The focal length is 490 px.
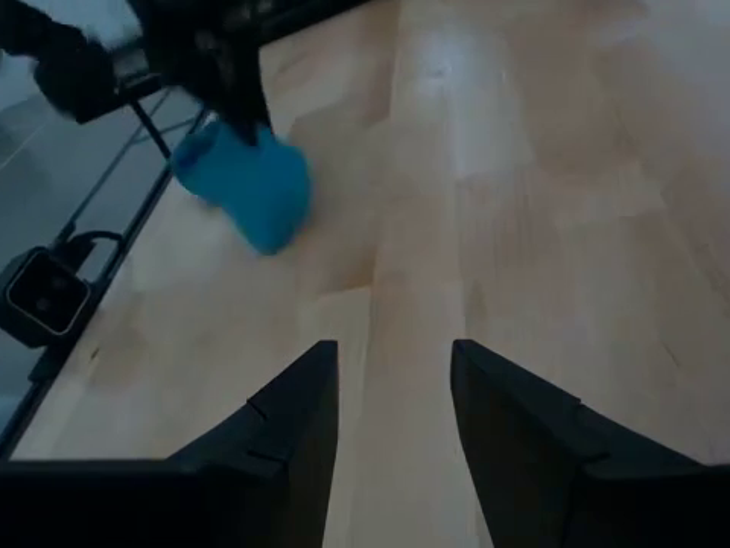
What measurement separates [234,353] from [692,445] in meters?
0.190

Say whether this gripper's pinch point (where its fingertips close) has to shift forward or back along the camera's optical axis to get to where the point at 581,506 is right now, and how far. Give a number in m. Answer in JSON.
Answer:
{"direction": "back", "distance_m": 0.051}

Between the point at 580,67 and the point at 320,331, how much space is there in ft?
0.735

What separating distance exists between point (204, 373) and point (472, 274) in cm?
13.9

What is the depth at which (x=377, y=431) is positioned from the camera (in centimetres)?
18.7

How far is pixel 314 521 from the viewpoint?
0.076 metres

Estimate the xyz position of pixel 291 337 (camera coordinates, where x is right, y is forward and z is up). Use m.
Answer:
(-0.036, 0.240, -0.031)

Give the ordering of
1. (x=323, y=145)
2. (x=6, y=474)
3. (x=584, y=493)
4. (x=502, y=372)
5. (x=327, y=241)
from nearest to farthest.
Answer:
(x=6, y=474)
(x=584, y=493)
(x=502, y=372)
(x=327, y=241)
(x=323, y=145)

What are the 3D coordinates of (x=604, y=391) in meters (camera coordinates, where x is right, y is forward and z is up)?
(0.079, 0.166, -0.039)

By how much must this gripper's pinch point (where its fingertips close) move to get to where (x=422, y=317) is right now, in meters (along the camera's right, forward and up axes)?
(0.018, 0.108, 0.000)

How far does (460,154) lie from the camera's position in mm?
289

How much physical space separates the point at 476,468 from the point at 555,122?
0.235 metres

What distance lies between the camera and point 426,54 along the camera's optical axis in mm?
395

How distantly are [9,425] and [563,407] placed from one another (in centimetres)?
32.2

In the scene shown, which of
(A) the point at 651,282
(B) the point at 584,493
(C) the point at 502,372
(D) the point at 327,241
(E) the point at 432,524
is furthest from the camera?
(D) the point at 327,241

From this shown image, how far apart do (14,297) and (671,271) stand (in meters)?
0.329

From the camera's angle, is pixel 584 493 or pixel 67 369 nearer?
pixel 584 493

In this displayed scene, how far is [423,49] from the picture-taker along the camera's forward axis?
40.2 cm

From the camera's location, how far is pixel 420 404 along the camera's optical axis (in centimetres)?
18.8

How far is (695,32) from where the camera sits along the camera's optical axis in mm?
282

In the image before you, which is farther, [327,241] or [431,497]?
[327,241]

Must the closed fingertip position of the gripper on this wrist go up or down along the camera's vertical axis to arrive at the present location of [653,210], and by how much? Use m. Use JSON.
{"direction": "up", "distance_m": 0.045}

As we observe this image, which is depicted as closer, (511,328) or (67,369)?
(511,328)

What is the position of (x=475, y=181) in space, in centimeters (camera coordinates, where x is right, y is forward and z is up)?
(5.9, 26.6, 4.9)

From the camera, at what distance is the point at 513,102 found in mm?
304

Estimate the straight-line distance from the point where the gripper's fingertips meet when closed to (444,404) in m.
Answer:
0.084

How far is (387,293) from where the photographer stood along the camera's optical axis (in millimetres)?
235
